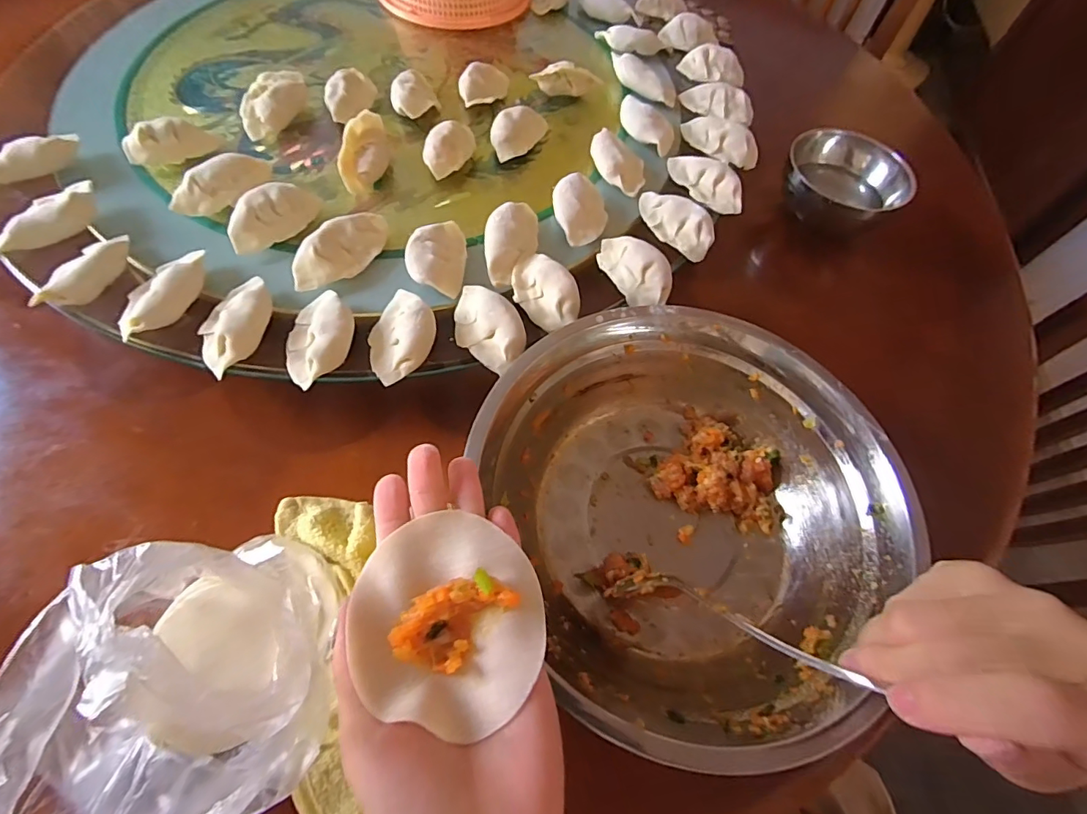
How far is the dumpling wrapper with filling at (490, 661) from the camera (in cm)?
18.9
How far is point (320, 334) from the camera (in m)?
0.30
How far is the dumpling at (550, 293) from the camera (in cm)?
33.5
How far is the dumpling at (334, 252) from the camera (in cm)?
34.2
